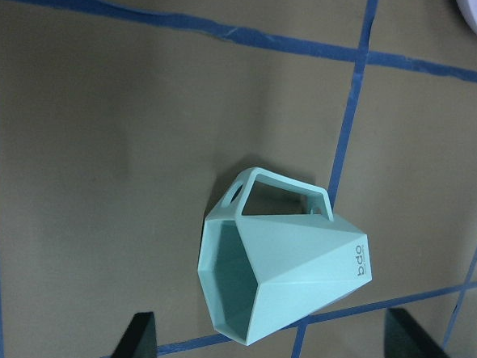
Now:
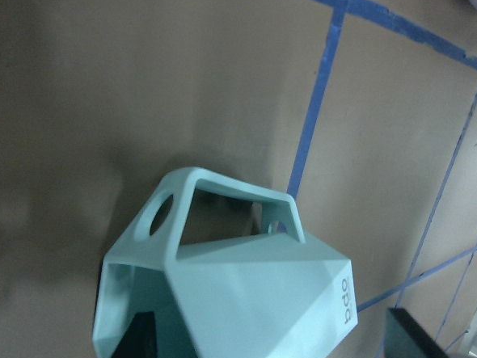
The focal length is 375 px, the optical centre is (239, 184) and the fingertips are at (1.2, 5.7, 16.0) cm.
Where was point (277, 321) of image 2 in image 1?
[300, 256]
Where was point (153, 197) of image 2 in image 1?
[232, 185]
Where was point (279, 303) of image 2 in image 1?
[303, 247]
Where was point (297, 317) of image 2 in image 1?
[314, 257]
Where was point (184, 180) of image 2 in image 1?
[249, 174]
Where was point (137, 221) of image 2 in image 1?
[223, 198]
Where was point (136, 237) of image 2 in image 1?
[222, 206]
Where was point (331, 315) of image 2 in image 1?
[345, 265]
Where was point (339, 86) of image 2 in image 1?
[367, 113]
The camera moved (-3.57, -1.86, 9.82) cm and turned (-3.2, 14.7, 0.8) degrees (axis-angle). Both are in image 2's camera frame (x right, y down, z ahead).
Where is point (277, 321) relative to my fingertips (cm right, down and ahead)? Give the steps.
Same point in image 1: (300, 256)
Lens distortion: small
Corrected for the turn = (300, 256) rotated by (3.2, -14.7, -0.8) degrees = (204, 234)
Shift in y = 234 - 321 = -87 px
Pixels from centre = 234 - 184 = 50 px
Depth = (focal length · move down - pixels from centre · move ahead) / shift = (375 · (-1.86) - 50 · 9.82) / (-87) = (-697.5 - 491) / (-87) = -1188.5 / (-87) = 13.7 cm
Right of the camera = (x - centre x) · depth / focal length = (277 - 239) · 13.7 / 375 = 1.4 cm
Down from the camera = (y - centre y) · depth / focal length = (321 - 184) · 13.7 / 375 = 5.0 cm
Offset = (right, down, depth) - fingertips = (1.4, 5.0, 13.7) - (1.2, 5.7, 16.0) = (0.2, -0.7, -2.3) cm
Between the fingers? yes
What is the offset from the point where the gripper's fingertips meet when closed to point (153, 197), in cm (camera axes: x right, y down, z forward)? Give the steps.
Same point in image 1: (232, 185)
Lens distortion: small
Corrected for the turn = (232, 185) rotated by (3.2, -14.7, -0.8) degrees = (133, 164)
Shift in y = 164 - 197 = -33 px
Pixels from centre = 164 - 184 = -20 px
Depth = (focal length · move down - pixels from centre · move ahead) / shift = (375 · (-1.86) - (-20) · 9.82) / (-33) = (-697.5 - (-196.4)) / (-33) = -501.1 / (-33) = 15.2 cm
Right of the camera = (x - centre x) · depth / focal length = (153 - 239) · 15.2 / 375 = -3.5 cm
Down from the camera = (y - centre y) · depth / focal length = (197 - 184) · 15.2 / 375 = 0.5 cm
Offset = (right, down, depth) - fingertips = (-3.5, 0.5, 15.2) - (1.2, 5.7, 16.0) = (-4.7, -5.2, -0.8) cm
Between the fingers? no
